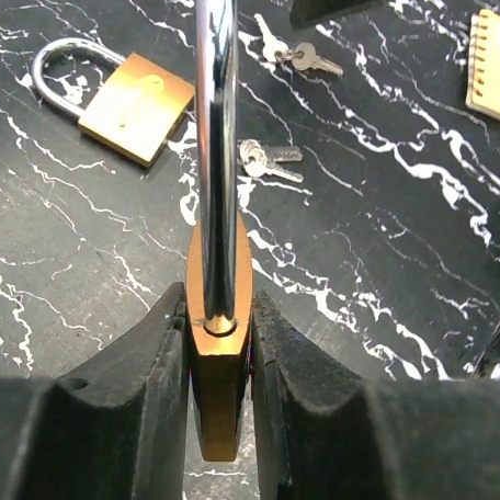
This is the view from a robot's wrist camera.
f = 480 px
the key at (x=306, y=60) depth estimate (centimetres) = 36.5
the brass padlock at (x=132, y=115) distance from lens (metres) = 0.295
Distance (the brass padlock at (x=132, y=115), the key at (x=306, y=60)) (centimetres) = 15.1
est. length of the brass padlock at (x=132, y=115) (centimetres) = 10.1
